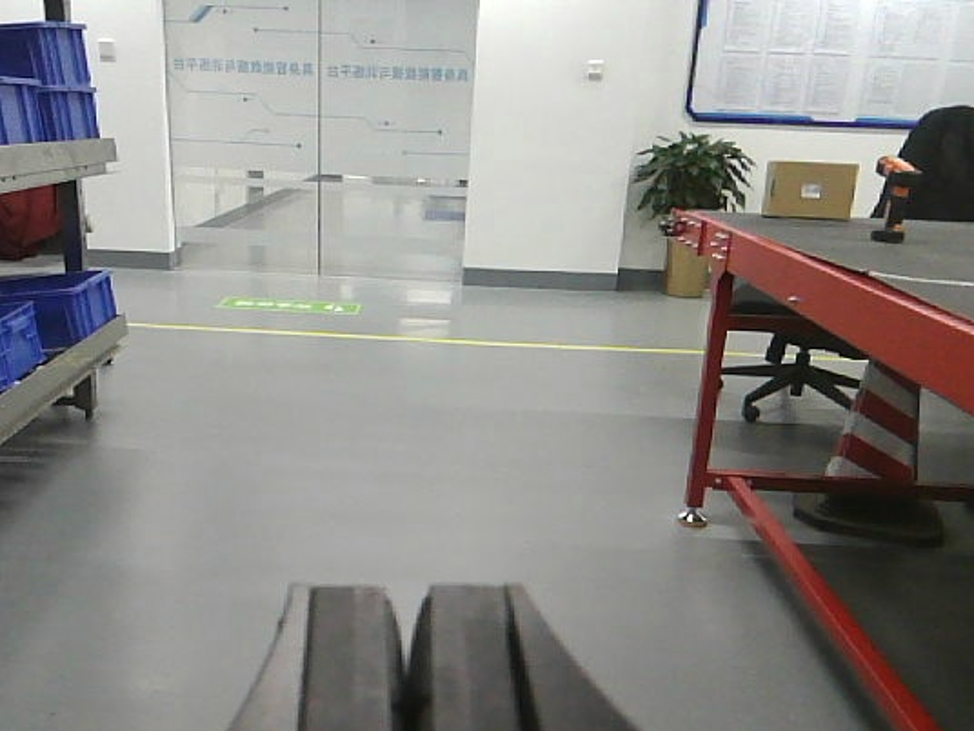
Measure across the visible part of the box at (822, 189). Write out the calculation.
Real size ≈ 23.2 cm
Edges: (766, 188), (853, 191)
Size in pixels = sqrt((853 - 766)^2 + (191 - 188)^2) = 87 px
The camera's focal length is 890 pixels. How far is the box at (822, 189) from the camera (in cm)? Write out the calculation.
Distance = focal length * real size / size in pixels = 890 * 23.2 / 87 = 237.3 cm
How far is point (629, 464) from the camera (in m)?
2.742
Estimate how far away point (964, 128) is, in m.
3.062
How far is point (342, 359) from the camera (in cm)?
379.8
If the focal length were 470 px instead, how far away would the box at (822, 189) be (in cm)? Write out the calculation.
Distance = focal length * real size / size in pixels = 470 * 23.2 / 87 = 125.3 cm
